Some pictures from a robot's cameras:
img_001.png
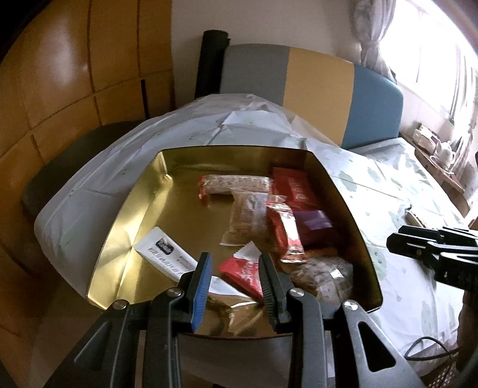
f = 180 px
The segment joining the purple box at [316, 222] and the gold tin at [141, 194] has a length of 24.3 cm.
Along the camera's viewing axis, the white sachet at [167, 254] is 20.4 cm out.
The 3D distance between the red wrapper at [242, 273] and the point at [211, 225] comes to 8.8 cm.
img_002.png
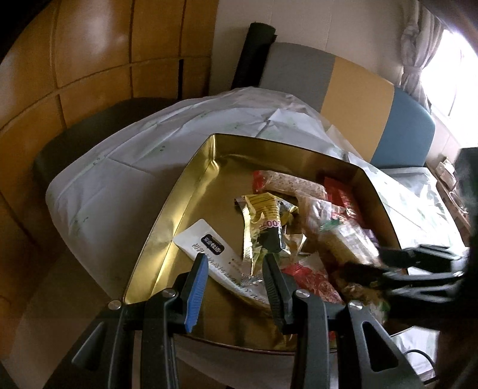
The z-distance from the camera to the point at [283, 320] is 6.6 cm.
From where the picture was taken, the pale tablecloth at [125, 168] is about 28.3 cm away.
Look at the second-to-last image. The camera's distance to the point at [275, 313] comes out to 7.0 cm.
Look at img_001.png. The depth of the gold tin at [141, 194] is 24.3 cm.
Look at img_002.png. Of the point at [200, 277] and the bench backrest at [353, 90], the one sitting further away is the bench backrest at [353, 90].
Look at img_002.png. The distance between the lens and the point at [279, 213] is 20.0 cm.
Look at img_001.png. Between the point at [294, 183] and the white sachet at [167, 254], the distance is 21.5 cm.
